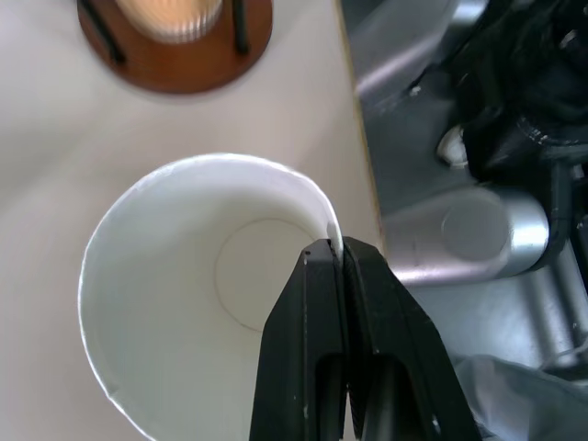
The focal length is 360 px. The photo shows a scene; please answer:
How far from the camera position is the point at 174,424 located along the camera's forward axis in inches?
3.34

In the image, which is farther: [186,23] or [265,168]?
[186,23]

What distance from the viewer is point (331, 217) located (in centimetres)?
9.1

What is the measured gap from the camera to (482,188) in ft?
1.060

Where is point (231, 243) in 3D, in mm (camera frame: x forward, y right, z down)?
(154, -27, 9)

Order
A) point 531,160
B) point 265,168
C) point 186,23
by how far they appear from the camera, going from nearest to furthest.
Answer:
point 265,168
point 186,23
point 531,160

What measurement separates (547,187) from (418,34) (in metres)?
0.181

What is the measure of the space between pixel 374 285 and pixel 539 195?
31.6 cm

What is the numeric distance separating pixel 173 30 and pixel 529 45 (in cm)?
24.7

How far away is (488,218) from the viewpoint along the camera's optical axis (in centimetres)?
31.4

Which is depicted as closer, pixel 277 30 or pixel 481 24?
pixel 277 30

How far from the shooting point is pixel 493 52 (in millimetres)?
293

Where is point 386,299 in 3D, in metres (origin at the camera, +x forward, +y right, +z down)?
(0.067, 0.017, 0.014)

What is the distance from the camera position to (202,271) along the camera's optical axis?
14.5 centimetres

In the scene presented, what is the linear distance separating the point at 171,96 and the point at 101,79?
0.134ft

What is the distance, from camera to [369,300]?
6.6 centimetres

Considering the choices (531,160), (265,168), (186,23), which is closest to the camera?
(265,168)

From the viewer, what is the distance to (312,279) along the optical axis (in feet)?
0.235

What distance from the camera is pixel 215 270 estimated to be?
6.03 inches

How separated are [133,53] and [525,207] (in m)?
0.318

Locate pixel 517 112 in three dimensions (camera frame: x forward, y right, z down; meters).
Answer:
(0.286, 0.179, -0.088)

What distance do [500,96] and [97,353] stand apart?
1.082 ft

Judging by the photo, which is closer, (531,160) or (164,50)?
(164,50)
